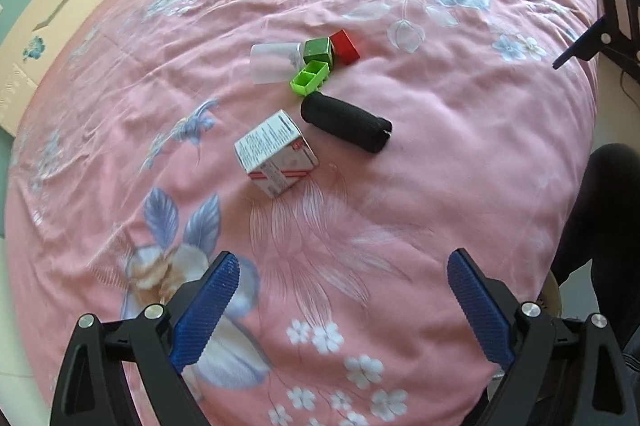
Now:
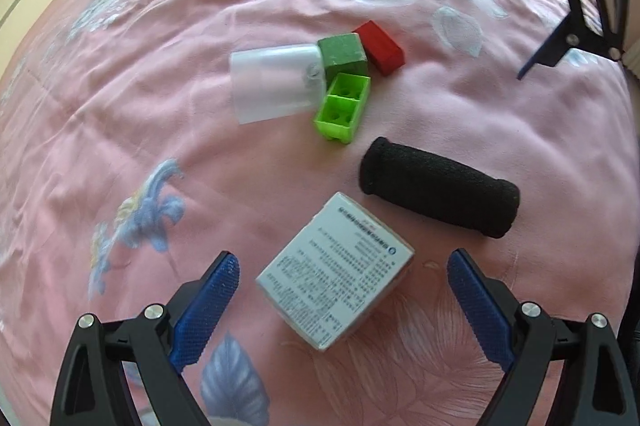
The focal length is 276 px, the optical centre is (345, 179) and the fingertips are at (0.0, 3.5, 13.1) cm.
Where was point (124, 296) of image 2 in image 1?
[163, 169]
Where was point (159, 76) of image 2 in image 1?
[215, 54]
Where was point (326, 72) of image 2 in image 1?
[304, 59]
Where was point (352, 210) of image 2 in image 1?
[283, 116]
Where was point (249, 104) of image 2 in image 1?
[260, 74]
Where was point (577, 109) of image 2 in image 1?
[494, 91]
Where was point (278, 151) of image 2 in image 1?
[271, 100]
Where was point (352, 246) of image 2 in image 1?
[277, 130]
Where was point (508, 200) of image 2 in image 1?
[379, 129]
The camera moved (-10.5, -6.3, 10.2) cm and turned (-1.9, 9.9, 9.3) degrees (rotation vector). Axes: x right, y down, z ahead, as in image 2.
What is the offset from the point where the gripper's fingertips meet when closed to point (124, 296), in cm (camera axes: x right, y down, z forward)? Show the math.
In image 1: (163, 169)
Lens distortion: too large to triangulate
Depth by eye ≈ 13.1 cm
Right of the camera ≈ -15.3 cm
Down from the camera ≈ 8.1 cm
Offset = (right, down, depth) - fingertips = (-15.3, 8.1, 13.1) - (0.0, 3.5, 13.1) = (-15.3, 4.6, 0.0) cm
If I closed now, would that point be between the fingertips? no
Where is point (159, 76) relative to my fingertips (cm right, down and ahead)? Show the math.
In image 1: (215, 54)
Lens distortion: large, but it has little effect on this depth
With the camera's turn undone = (215, 54) rotated by (1.9, -9.9, -9.3) degrees = (125, 58)
Shift in x = 125 - 159 = -34 px
Pixels from centre = 125 - 345 = -220 px
Depth = (focal length · move right - pixels from centre · move ahead) / shift = (276 · (-10.5) - (-220) · 10.2) / (-34) = (-2898 - (-2244)) / (-34) = -654 / (-34) = 19.2 cm
Right of the camera ≈ -16.6 cm
Down from the camera ≈ -9.2 cm
Offset = (right, down, depth) - fingertips = (-16.6, -9.2, 19.2) - (0.0, 3.5, 13.1) = (-16.6, -12.7, 6.1) cm
If I closed now, would that point be between the fingertips? no
